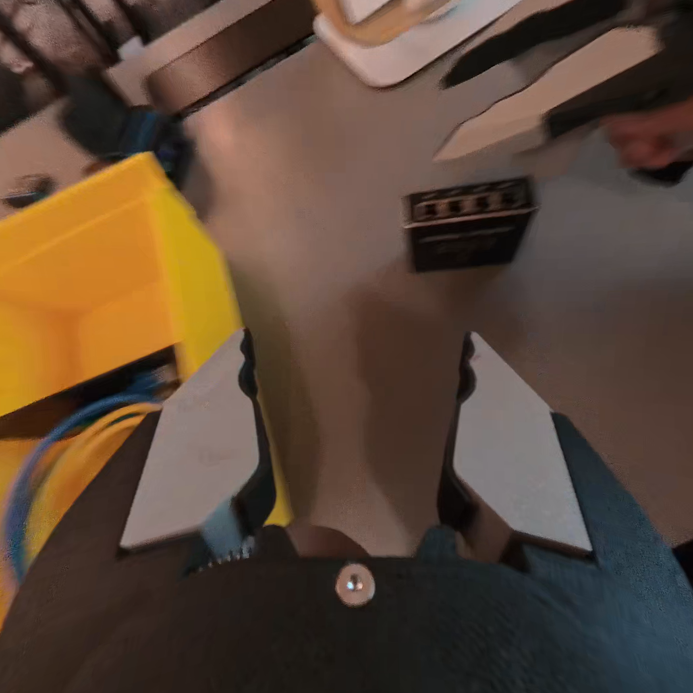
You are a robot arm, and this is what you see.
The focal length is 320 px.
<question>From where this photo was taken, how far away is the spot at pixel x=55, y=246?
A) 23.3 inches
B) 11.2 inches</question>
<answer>B</answer>
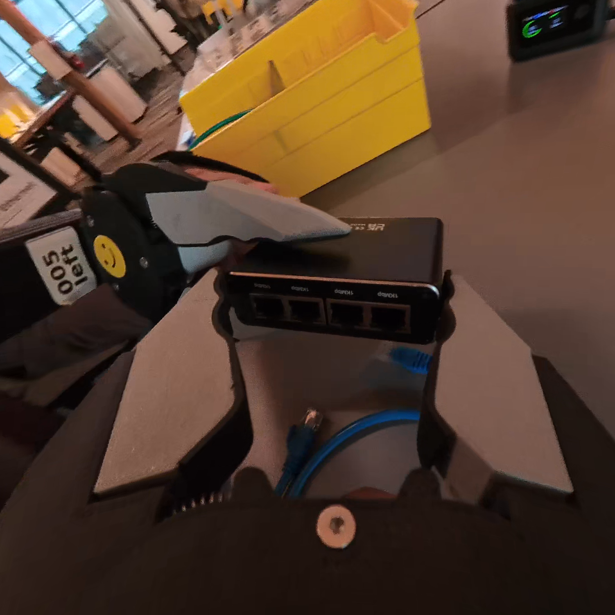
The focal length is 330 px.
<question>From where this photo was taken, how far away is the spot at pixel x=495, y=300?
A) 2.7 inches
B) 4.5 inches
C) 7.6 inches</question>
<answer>C</answer>
